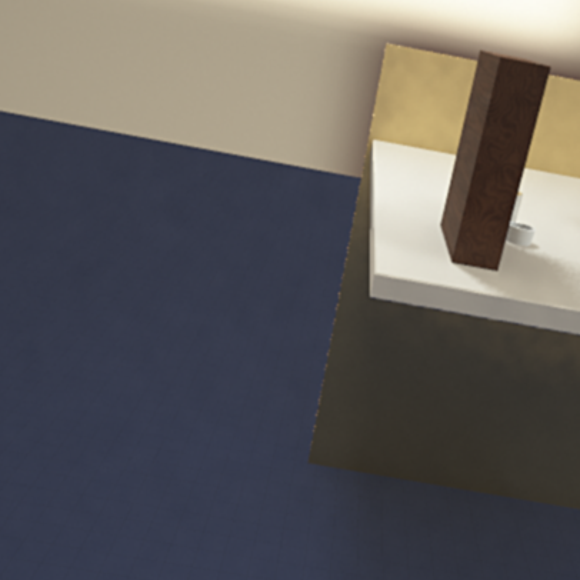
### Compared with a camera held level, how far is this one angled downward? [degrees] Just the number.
20

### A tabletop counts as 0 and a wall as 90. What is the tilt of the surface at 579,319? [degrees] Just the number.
89

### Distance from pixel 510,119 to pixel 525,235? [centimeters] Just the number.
23.4

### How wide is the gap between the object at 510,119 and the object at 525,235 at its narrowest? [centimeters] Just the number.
3.3

